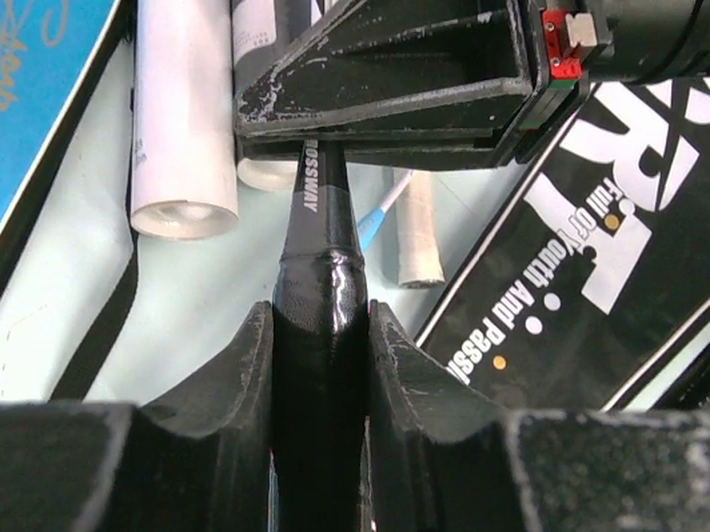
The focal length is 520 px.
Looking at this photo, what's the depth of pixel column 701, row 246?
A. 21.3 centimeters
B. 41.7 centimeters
B

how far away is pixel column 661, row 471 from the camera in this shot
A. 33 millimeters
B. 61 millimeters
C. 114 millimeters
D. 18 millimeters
A

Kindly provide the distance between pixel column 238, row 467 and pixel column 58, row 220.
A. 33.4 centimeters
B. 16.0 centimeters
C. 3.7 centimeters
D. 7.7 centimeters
A

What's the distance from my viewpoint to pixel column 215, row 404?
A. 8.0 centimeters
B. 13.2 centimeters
A

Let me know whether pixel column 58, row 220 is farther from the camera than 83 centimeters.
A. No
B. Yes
A

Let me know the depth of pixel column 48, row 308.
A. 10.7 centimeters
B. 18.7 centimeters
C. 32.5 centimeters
C

